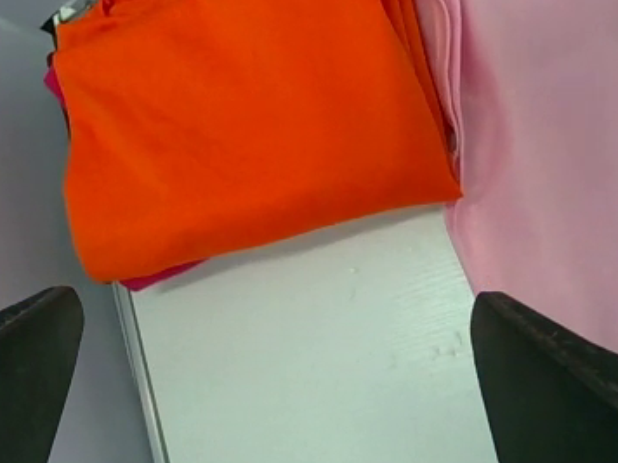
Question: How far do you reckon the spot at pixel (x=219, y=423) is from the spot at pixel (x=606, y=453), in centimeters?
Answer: ~44.4 cm

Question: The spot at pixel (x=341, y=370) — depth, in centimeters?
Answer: ~45.8 cm

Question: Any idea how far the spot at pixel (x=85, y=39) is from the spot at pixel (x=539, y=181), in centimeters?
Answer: ~33.9 cm

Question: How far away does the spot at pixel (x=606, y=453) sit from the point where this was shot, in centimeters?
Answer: ~8.5 cm

